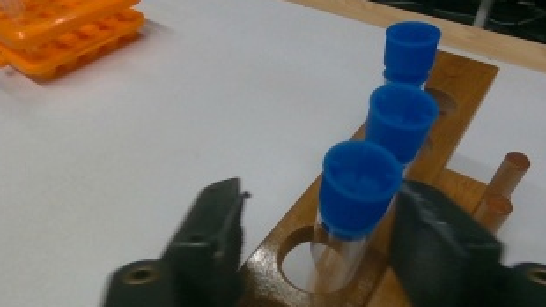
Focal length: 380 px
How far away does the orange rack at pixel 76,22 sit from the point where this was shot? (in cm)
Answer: 32.2 centimetres
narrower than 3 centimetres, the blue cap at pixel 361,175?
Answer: Yes
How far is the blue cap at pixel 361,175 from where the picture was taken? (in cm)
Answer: 6.9 centimetres
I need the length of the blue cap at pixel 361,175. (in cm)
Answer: 1.8 centimetres
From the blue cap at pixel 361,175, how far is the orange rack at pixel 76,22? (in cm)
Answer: 34.4 centimetres
